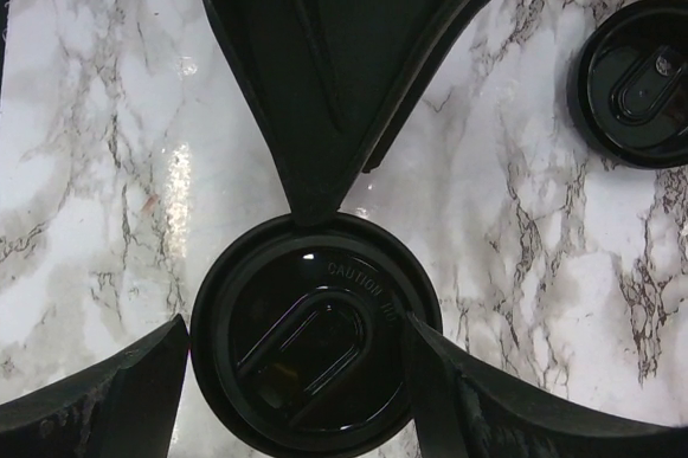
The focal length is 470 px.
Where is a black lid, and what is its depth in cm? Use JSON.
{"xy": [297, 326], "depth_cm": 14.8}
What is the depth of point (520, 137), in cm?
26.6
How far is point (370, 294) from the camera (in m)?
0.15
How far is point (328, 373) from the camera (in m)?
0.15
